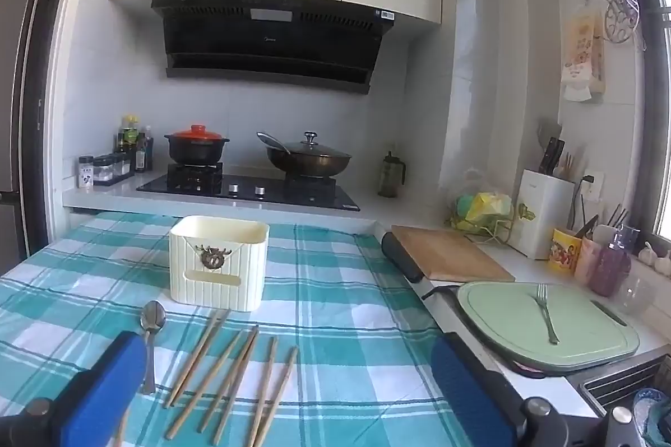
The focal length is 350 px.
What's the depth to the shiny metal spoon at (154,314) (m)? 0.501
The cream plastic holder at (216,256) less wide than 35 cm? yes
